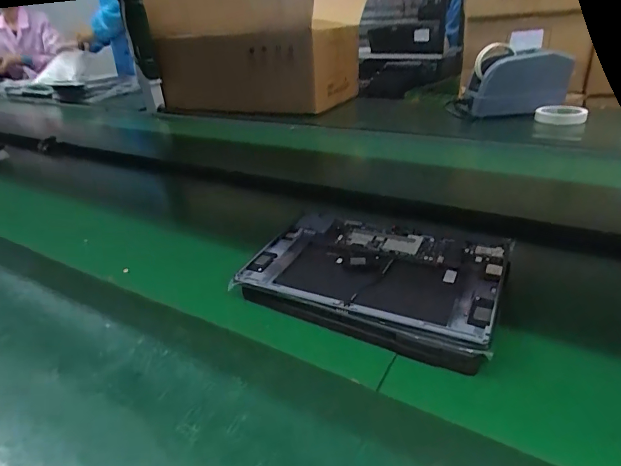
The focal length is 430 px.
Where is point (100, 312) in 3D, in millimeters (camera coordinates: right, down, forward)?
(-227, 86, 465)

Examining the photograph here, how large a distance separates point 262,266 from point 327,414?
0.194 metres

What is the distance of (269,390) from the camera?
348 mm

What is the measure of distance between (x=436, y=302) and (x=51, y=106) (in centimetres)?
183.1

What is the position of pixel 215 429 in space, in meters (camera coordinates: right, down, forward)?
(-0.072, 0.148, 0.326)

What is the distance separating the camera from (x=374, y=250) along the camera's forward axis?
0.481 metres

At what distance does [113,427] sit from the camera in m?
0.348

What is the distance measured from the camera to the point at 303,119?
3.421 feet

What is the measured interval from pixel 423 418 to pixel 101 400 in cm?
27.4

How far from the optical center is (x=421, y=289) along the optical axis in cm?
42.1

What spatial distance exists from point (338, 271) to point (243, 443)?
20.1 cm

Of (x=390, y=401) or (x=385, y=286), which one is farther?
(x=385, y=286)

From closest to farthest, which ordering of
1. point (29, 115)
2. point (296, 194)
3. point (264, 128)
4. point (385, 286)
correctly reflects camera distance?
point (385, 286)
point (296, 194)
point (264, 128)
point (29, 115)

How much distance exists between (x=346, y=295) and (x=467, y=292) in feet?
0.374

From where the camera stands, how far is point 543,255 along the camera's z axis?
0.516 m

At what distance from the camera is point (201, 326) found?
426 mm

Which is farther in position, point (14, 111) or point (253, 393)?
point (14, 111)

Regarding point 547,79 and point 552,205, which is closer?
point 552,205

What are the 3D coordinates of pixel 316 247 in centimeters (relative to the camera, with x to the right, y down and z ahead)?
(0.7, 1.7, 50.0)

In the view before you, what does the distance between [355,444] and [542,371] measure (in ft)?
0.521

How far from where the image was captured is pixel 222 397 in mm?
348

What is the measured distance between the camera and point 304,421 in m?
0.320

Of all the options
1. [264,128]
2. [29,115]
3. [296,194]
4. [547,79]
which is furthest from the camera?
[29,115]
